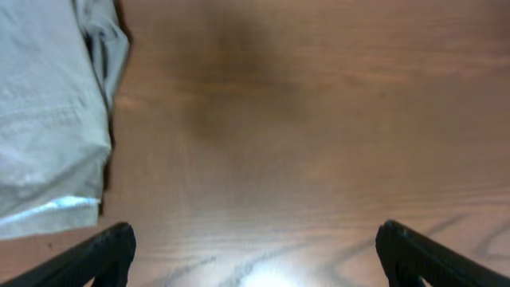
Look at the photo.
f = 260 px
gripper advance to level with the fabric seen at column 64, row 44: 20.7 centimetres
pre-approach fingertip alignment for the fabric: left by 19.5 centimetres / up by 4.9 centimetres
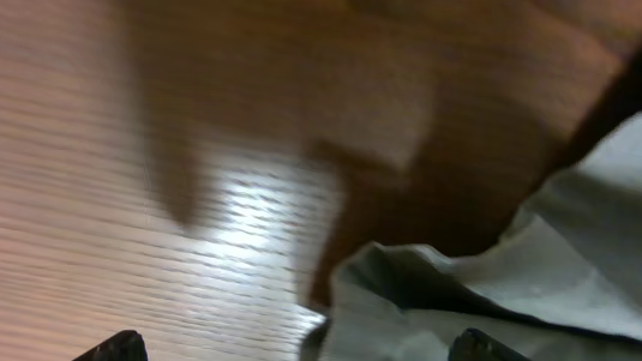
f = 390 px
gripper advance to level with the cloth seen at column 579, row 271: 3.0 centimetres
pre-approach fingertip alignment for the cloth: right by 8.8 centimetres / up by 0.3 centimetres
